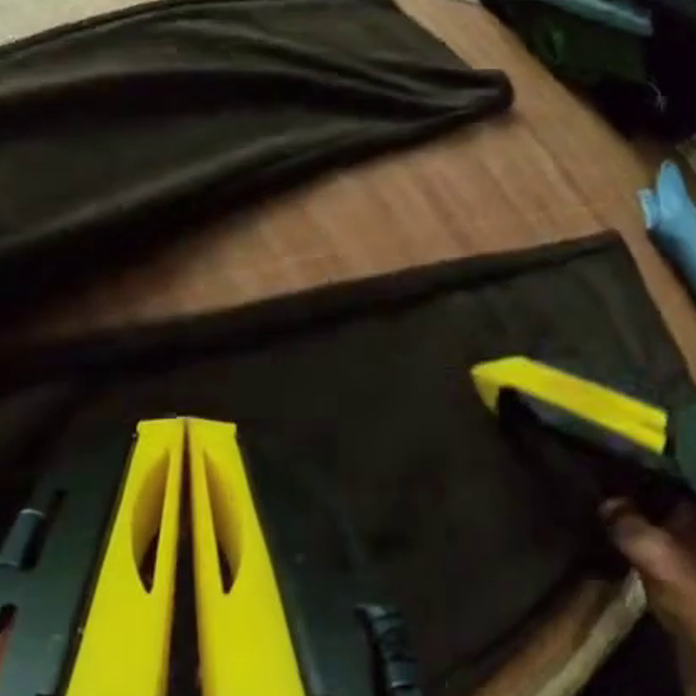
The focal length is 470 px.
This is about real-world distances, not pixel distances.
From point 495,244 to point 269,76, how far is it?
211mm

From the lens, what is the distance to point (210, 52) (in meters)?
0.33

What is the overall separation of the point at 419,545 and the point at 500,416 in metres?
0.10

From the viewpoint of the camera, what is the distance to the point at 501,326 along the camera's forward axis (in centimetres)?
33.3

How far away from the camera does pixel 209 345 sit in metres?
0.22

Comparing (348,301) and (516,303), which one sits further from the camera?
(516,303)

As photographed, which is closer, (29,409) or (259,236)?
(29,409)

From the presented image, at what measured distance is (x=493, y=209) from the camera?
15.96 inches

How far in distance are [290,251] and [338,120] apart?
0.474 ft

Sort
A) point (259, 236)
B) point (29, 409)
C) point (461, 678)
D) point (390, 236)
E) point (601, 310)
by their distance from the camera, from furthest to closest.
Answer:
1. point (601, 310)
2. point (390, 236)
3. point (259, 236)
4. point (461, 678)
5. point (29, 409)

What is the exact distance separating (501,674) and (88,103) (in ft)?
1.39

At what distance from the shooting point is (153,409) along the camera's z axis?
0.19 m

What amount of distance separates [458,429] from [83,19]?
1.332ft

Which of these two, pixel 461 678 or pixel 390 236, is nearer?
pixel 461 678

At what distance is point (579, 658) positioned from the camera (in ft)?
0.90

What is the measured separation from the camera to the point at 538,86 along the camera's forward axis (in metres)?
0.64

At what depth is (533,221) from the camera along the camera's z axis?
0.43 metres

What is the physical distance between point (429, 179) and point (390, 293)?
0.460 ft

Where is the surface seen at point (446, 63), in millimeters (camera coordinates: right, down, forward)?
(130, -316, 501)

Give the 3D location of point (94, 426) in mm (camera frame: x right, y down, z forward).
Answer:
(-105, 31, 177)

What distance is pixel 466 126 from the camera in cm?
45.4

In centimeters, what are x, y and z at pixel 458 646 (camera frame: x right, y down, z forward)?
(6.8, 14.8, 21.9)

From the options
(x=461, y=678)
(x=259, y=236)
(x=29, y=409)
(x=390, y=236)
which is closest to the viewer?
(x=29, y=409)
